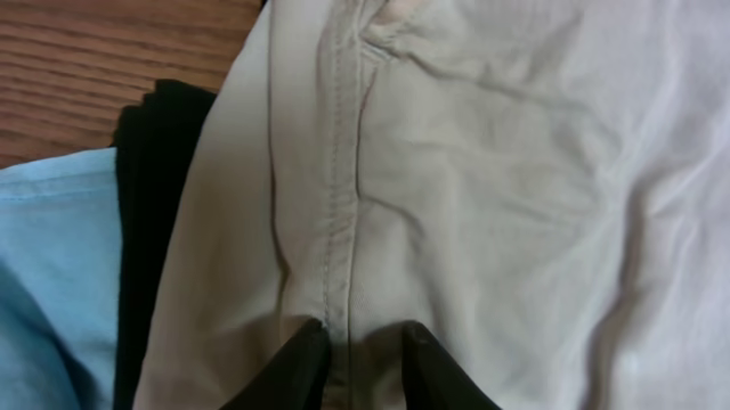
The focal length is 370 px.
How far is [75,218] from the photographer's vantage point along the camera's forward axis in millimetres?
128

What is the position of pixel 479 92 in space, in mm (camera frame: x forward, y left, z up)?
(109, -33, 34)

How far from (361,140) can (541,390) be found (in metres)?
0.09

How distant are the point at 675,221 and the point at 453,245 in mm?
71

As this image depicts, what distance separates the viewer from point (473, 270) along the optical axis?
10.2 cm

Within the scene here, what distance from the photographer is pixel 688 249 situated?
11.1 cm

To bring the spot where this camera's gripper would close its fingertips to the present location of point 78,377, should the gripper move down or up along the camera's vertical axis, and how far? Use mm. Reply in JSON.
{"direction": "down", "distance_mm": 26}

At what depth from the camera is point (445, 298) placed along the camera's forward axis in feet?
0.33

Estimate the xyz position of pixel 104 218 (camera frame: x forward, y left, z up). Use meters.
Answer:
(0.129, 0.092, -0.004)

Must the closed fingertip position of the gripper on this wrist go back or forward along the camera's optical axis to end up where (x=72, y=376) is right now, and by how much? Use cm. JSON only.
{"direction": "forward", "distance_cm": 3.3}

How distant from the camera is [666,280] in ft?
0.36

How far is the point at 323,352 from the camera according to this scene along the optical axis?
0.09m

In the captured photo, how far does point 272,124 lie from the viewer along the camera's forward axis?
0.342 ft

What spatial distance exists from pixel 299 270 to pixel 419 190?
1.52 inches

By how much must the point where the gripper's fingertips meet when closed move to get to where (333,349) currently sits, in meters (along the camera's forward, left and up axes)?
(0.000, 0.008, -0.003)

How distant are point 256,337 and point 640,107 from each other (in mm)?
130

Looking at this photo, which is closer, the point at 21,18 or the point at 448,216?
the point at 448,216

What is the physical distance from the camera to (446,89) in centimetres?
10.9

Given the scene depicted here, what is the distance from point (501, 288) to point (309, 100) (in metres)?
0.07

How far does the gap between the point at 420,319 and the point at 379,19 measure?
0.284ft

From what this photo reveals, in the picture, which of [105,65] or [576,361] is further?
[105,65]

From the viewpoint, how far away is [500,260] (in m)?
0.10

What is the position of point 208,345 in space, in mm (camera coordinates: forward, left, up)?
(98, 42, -37)

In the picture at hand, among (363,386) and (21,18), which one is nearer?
(363,386)

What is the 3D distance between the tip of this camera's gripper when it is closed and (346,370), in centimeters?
1.0
